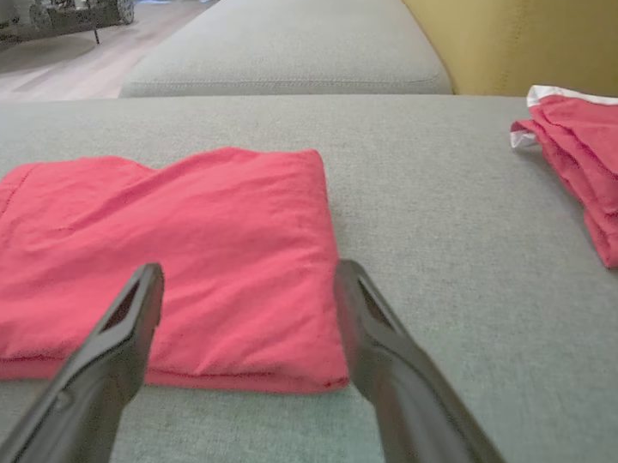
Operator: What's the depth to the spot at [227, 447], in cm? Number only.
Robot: 17.5
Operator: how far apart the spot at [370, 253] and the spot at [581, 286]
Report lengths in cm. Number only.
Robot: 10.7
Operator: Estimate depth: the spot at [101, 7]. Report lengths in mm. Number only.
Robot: 2606
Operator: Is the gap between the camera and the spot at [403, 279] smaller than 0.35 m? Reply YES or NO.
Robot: YES
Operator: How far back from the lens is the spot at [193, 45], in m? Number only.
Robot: 0.747
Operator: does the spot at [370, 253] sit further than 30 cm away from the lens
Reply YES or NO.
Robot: NO
